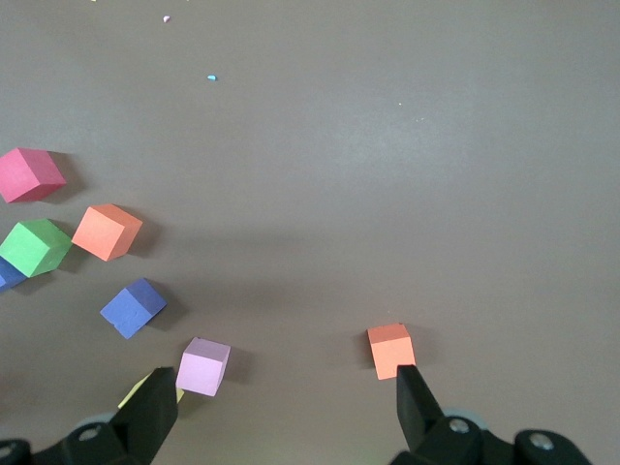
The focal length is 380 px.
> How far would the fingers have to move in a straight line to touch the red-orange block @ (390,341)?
0.431 m
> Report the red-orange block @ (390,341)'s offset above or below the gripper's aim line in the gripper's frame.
down by 0.147 m
